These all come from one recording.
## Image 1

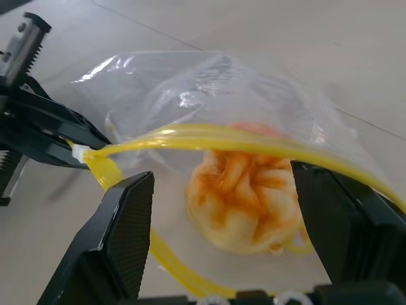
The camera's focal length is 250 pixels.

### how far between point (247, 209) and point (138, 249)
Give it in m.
~0.067m

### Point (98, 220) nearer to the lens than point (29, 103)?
yep

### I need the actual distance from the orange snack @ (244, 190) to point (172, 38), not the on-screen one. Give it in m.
~0.238m

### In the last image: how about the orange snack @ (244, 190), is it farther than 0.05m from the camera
yep

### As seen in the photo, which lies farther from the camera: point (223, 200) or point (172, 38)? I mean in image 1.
point (172, 38)

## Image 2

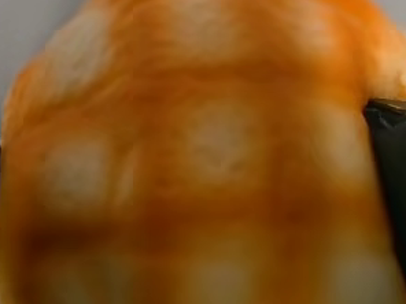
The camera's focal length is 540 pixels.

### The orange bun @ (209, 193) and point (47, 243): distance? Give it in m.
~0.028m

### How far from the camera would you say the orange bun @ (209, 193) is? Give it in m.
~0.079m

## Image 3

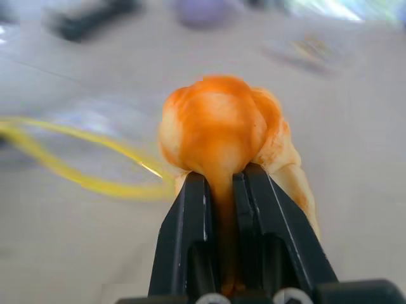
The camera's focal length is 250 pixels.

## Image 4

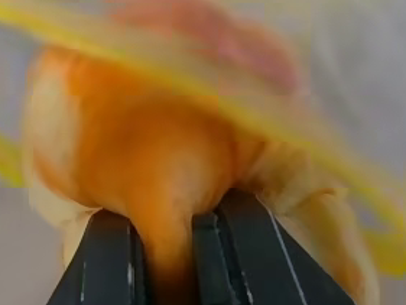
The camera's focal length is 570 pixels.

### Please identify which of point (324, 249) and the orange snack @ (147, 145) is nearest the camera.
the orange snack @ (147, 145)

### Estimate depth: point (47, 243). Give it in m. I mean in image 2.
~0.085m

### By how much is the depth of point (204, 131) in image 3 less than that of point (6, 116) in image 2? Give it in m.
0.022m

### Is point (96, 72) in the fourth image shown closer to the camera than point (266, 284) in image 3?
nope

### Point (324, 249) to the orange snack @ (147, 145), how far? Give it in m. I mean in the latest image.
~0.040m

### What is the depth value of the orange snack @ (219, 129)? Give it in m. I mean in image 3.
~0.079m

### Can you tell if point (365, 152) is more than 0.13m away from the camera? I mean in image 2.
nope

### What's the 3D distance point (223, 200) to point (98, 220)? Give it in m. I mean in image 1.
~0.077m

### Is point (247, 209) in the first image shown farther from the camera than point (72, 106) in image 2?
yep

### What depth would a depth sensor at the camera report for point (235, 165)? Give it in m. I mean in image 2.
~0.080m

